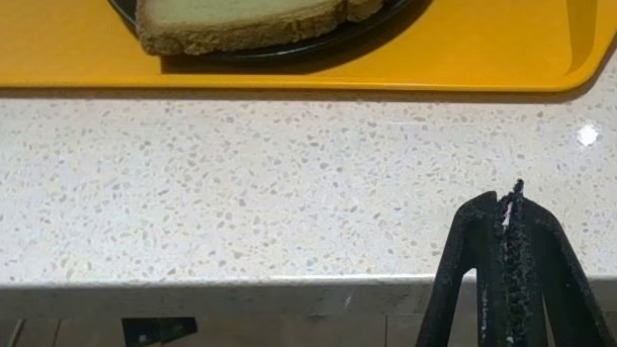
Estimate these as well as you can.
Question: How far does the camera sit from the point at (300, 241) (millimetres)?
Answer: 319 mm

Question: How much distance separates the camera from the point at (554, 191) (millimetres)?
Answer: 313 mm

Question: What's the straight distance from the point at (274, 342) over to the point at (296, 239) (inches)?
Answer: 37.4 in

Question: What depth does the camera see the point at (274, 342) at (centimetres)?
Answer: 122.5 cm

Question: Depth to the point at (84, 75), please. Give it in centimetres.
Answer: 39.3 cm

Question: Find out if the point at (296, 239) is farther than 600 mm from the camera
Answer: nope

